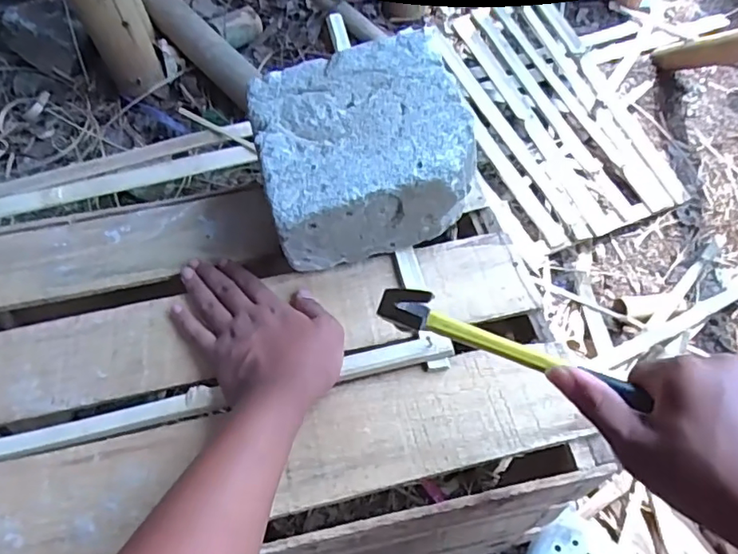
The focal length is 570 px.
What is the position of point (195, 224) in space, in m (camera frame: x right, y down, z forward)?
(-0.177, -0.053, 0.579)

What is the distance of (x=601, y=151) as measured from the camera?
3.299 feet

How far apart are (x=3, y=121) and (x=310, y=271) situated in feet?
2.712

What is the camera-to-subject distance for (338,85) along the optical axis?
0.538m

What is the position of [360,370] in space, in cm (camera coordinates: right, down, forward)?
(-0.7, 7.8, 47.4)

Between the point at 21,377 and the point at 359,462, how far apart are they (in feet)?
0.983

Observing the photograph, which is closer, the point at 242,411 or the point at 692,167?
the point at 242,411

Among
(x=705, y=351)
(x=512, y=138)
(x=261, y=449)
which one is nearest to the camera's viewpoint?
(x=261, y=449)

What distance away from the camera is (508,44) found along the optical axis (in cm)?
106.0

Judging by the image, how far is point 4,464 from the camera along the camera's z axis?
452 millimetres

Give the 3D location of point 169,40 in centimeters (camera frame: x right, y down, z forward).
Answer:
(-37.2, -44.1, 106.3)

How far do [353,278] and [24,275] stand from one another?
1.042 feet

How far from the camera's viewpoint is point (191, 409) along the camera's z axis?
46.8 cm

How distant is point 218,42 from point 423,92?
2.133 ft

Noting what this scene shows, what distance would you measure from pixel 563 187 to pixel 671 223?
194mm

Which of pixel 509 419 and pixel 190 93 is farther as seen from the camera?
pixel 190 93

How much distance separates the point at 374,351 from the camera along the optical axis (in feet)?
1.584

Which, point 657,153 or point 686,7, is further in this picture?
point 686,7

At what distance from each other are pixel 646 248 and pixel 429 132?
2.061 feet

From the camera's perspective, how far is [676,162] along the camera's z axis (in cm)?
103.6

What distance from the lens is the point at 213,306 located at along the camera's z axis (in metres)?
0.505

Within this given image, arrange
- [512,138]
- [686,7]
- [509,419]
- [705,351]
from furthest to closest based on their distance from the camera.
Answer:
[686,7]
[512,138]
[705,351]
[509,419]

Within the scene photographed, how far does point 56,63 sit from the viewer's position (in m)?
1.078
